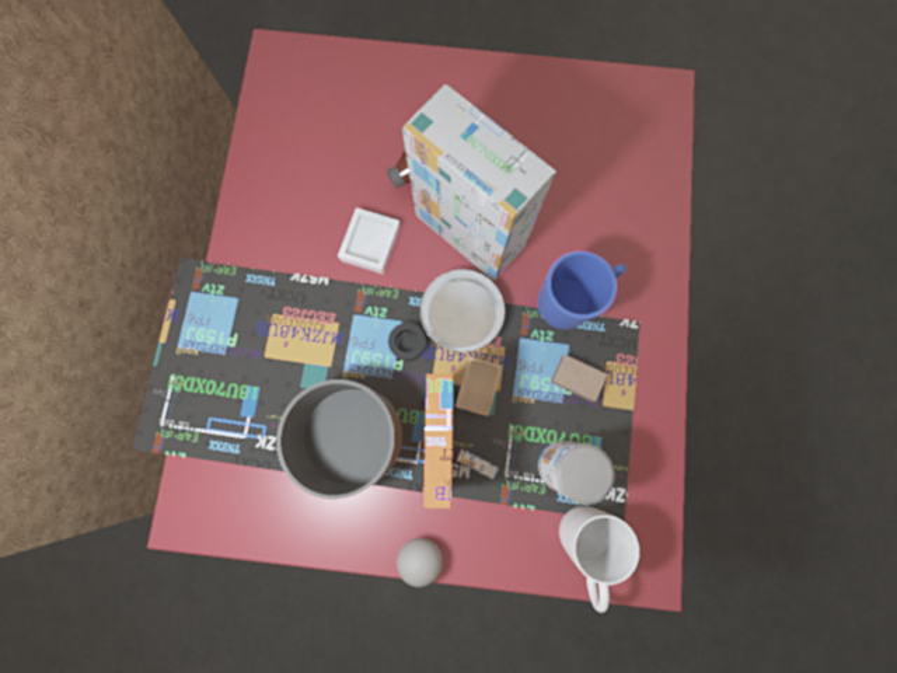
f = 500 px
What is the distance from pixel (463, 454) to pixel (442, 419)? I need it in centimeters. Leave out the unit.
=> 14.8
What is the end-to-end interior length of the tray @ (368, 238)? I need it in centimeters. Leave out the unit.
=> 6.3
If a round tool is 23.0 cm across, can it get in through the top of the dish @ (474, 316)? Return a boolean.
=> False
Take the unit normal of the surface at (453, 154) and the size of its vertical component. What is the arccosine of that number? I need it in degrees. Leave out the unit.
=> 0
